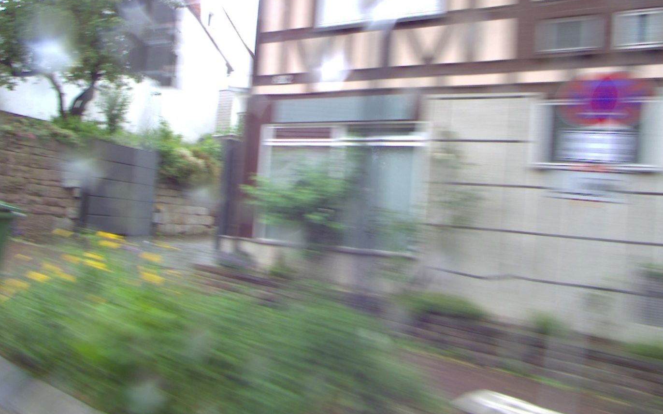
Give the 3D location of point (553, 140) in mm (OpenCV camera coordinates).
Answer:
(2709, -778, 5972)

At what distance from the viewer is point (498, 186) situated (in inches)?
233

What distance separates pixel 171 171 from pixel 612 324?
11.1 metres

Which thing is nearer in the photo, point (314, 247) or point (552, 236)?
point (552, 236)

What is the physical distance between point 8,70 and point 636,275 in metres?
13.2

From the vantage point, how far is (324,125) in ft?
23.7

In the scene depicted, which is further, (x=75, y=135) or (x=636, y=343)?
(x=75, y=135)

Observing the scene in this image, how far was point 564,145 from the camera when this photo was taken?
598cm

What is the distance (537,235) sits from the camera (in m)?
5.73

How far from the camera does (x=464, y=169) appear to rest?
6067 mm

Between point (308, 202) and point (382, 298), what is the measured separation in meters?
1.59

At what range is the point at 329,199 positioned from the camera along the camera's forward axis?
6720 millimetres

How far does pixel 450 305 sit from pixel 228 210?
17.9 ft

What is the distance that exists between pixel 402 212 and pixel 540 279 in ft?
6.25

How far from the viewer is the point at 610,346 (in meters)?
5.27

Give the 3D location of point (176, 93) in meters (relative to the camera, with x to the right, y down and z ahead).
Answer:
(-1.21, -0.85, 3.67)

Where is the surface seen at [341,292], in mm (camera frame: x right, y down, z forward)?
(127, 1122, 6518)

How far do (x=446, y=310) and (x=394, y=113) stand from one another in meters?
2.70

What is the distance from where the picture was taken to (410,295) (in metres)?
5.94

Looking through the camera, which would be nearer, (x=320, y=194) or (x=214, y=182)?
(x=320, y=194)

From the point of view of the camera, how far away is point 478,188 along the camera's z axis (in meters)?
6.12

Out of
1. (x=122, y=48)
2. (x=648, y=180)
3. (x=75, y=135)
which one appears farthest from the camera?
(x=75, y=135)

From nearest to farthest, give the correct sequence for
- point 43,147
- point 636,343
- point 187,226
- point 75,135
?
point 636,343
point 43,147
point 75,135
point 187,226
